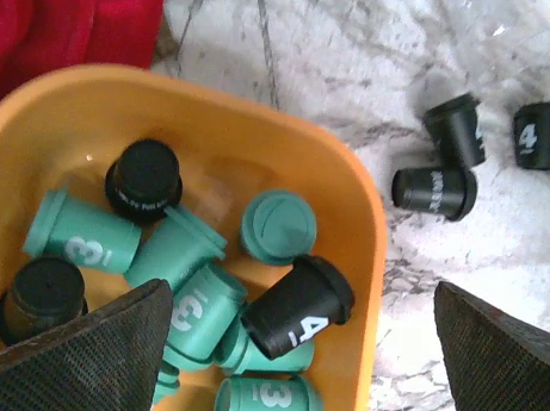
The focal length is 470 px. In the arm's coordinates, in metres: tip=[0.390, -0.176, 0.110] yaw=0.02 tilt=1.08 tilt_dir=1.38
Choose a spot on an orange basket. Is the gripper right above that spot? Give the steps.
Orange basket: at (59, 131)
Spot straight below the gripper: (241, 295)
Gap right in the picture ~ -0.080 m
Gap up in the picture ~ 0.069 m
Picture right, in the arm's axes = (cos(yaw), sin(yaw)) = (cos(0.02), sin(0.02)) = (1.000, 0.020)
Picture up, in the arm's axes = (-sin(yaw), cos(yaw)) = (-0.020, 1.000)
Move = gap right * picture right + gap up * picture up = -0.080 * (1.000, 0.020) + 0.069 * (-0.020, 1.000) = (-0.081, 0.067) m
Target = tip + move = (0.390, -0.176) + (-0.081, 0.067) = (0.309, -0.109) m
Distance to move = sqrt((-0.081)**2 + 0.067**2) = 0.105 m
Lined up (within 0.02 m)? 0.105 >= 0.02, so no
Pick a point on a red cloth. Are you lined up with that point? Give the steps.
Red cloth: at (13, 12)
Spot straight below the gripper: (241, 295)
Gap right in the picture ~ -0.103 m
Gap up in the picture ~ 0.126 m
Picture right, in the arm's axes = (cos(yaw), sin(yaw)) = (cos(0.02), sin(0.02)) = (1.000, 0.020)
Picture up, in the arm's axes = (-sin(yaw), cos(yaw)) = (-0.020, 1.000)
Move = gap right * picture right + gap up * picture up = -0.103 * (1.000, 0.020) + 0.126 * (-0.020, 1.000) = (-0.106, 0.124) m
Target = tip + move = (0.390, -0.176) + (-0.106, 0.124) = (0.284, -0.052) m
Distance to move = sqrt((-0.106)**2 + 0.124**2) = 0.163 m
Lined up (within 0.02 m)? 0.163 >= 0.02, so no
